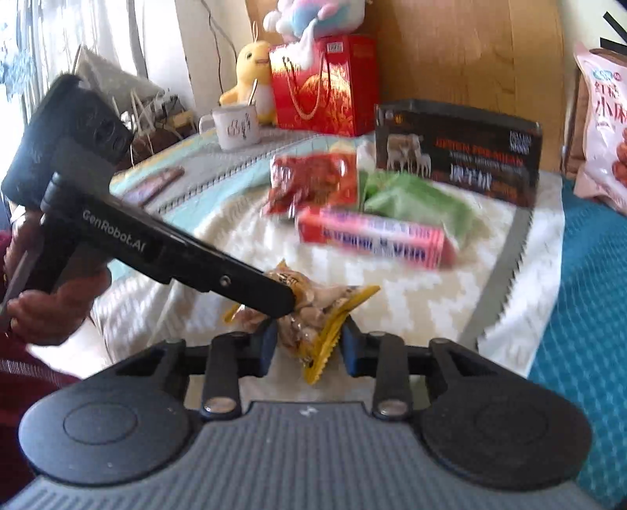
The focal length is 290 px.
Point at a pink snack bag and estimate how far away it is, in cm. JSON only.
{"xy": [421, 245], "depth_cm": 19.6}
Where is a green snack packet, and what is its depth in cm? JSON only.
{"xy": [406, 197], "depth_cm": 23.0}
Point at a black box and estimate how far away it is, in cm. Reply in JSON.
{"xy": [486, 153], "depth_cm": 25.4}
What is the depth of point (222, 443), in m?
0.045
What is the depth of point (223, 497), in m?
0.032
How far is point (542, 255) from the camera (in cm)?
18.3
